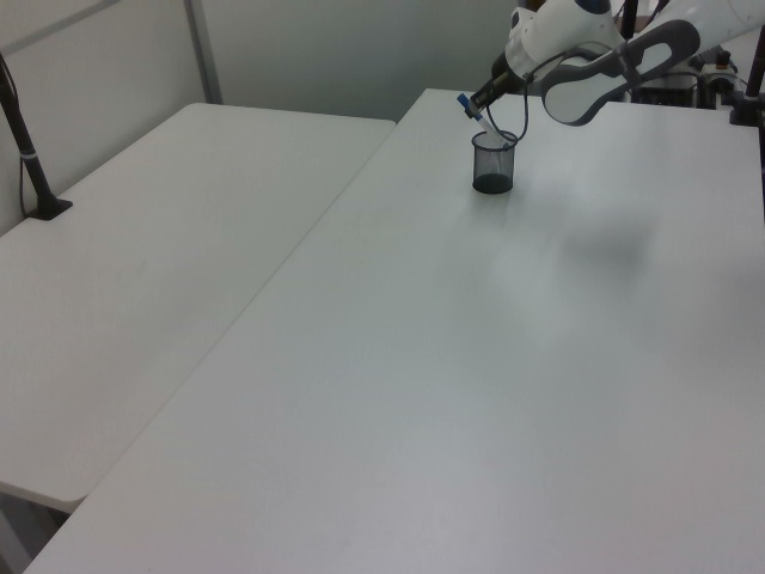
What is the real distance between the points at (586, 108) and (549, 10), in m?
0.171
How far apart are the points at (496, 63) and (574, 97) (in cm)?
22.8
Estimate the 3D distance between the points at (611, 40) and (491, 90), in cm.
24.1
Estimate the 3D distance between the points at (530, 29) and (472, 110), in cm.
23.2
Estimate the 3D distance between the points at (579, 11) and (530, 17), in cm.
16.6
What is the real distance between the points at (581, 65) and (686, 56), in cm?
15.9
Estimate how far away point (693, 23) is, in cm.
98.3
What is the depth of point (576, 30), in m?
1.134
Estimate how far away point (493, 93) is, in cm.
131.9
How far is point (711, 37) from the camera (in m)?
0.991
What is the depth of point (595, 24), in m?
1.124
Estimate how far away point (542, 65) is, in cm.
121.8
